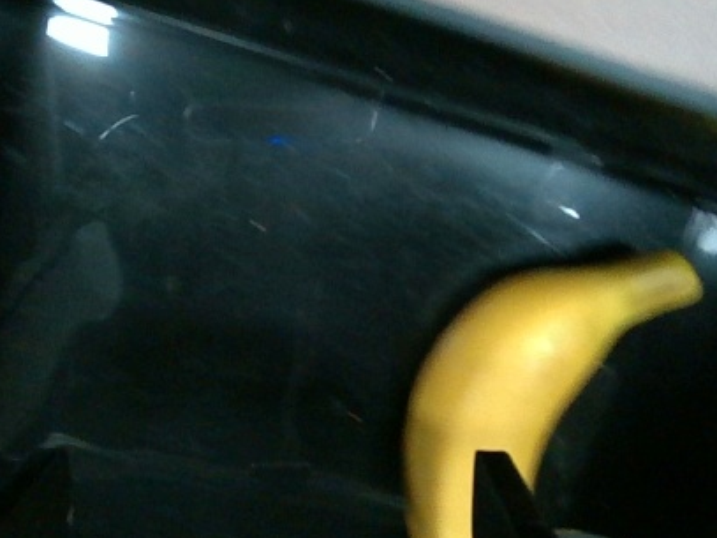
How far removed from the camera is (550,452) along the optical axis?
0.250 meters

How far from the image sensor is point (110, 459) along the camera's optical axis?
0.784 ft

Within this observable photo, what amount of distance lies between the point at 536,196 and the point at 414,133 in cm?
4.5

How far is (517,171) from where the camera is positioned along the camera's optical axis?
0.225 metres

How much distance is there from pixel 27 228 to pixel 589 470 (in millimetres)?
212

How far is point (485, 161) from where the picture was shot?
0.733 ft

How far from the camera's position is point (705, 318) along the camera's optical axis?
241 millimetres

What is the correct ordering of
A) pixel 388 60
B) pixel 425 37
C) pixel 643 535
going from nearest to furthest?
pixel 425 37
pixel 388 60
pixel 643 535

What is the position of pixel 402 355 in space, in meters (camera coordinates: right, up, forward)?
(0.015, -0.029, 0.238)

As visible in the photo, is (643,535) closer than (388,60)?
No

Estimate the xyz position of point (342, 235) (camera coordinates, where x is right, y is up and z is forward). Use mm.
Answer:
(-5, 11, 226)

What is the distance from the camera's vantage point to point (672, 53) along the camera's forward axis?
21.9cm

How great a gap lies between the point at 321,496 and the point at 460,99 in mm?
146

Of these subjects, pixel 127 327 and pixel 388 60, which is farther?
pixel 127 327

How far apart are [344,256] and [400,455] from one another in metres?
0.075

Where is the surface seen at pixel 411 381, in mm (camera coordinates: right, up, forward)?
(18, -39, 240)

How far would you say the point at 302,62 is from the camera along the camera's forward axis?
8.33 inches

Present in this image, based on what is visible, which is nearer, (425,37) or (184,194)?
(425,37)

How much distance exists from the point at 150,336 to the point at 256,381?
39 mm

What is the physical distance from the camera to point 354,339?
23.5 cm

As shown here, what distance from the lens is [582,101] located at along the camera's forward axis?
0.162m

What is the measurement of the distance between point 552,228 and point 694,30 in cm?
7.6

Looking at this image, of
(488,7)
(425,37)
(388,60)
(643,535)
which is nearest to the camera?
(425,37)
